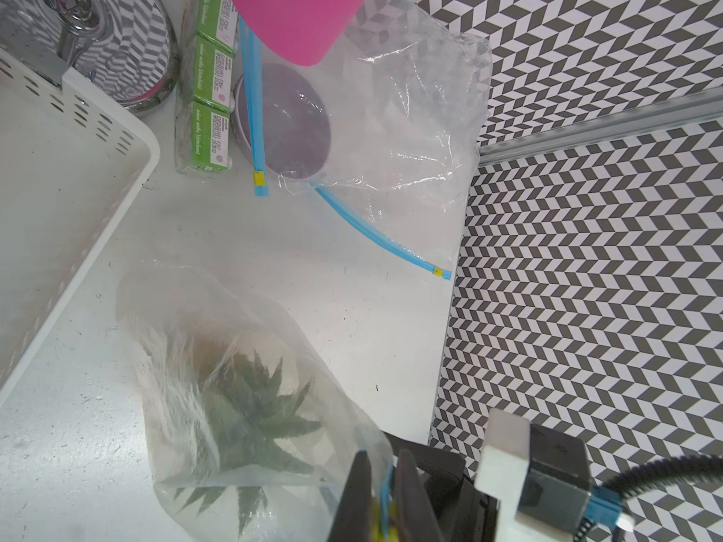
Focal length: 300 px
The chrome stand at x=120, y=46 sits 28.3 cm from the camera.
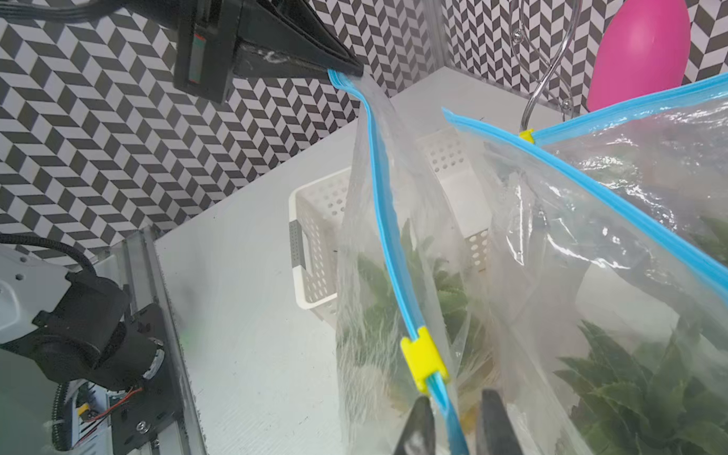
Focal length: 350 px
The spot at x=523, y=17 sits 58.6 cm from the camera.
